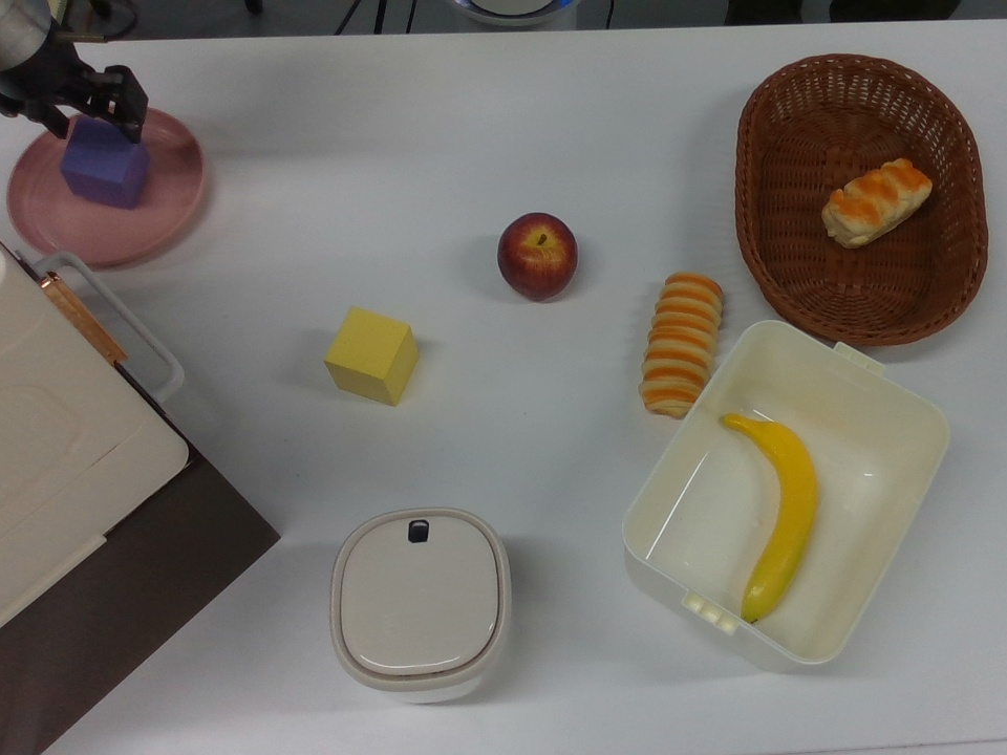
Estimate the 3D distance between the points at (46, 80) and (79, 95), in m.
0.06
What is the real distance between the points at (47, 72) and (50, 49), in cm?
2.0
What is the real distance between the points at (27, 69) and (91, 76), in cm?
6.7
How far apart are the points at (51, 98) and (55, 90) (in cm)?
5.5
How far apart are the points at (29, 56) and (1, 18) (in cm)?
5.9
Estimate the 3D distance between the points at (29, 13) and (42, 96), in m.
0.09
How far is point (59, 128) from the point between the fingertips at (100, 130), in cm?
3.5
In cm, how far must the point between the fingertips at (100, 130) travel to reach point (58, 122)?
3.6
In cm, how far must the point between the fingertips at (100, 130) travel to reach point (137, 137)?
4.0
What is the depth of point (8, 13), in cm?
69.3
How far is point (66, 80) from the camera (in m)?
0.79
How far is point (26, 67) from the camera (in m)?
0.75
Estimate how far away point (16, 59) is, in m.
0.73
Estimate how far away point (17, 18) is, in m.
0.70
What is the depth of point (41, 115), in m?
0.87
